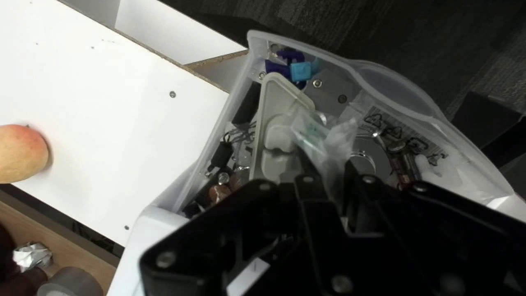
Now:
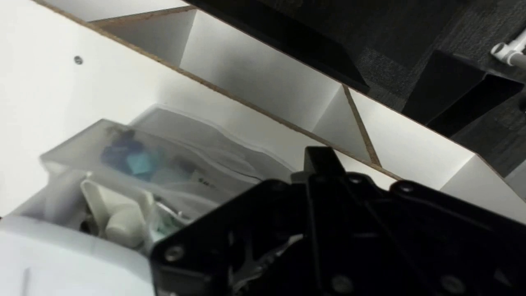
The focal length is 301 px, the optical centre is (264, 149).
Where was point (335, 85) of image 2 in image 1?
hidden
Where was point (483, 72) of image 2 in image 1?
[520, 114]
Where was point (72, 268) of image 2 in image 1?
hidden
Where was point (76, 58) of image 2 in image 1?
[171, 93]
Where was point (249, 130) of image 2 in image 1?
hidden
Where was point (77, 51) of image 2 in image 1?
[171, 87]
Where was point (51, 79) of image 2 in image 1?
[147, 108]
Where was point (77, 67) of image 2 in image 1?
[171, 99]
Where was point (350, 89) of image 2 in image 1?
hidden
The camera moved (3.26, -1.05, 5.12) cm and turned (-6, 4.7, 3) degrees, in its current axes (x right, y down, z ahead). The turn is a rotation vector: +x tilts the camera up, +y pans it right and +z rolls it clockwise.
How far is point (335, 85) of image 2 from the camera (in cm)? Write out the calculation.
In image 1: hidden, so can't triangulate
Depth: about 55.8 cm
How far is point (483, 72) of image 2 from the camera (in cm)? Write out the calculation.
In image 1: (520, 114)
Lens distortion: small
With the camera's turn undone = (520, 114) rotated by (6, -4.7, -3) degrees = (482, 73)
Disparity in x = 482 - 483 = -1 px, too small to triangulate
Depth: about 70.5 cm
